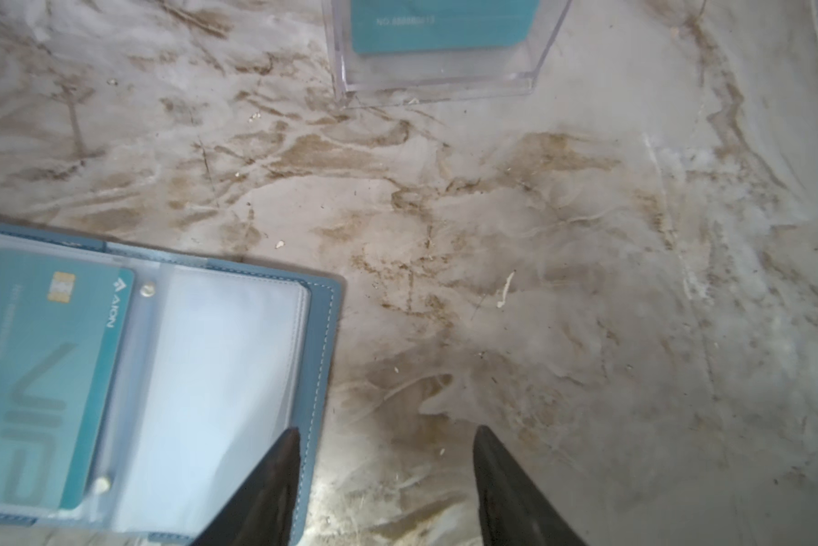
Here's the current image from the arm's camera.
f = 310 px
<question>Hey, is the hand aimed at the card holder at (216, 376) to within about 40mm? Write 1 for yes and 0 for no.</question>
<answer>0</answer>
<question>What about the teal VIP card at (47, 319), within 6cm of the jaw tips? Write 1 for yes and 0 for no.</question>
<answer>0</answer>
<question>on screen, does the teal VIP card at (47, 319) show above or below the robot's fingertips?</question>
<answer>Above.</answer>
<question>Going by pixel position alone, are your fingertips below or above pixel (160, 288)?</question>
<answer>Below.</answer>
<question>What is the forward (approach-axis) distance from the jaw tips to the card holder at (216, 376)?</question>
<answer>3.2cm.</answer>
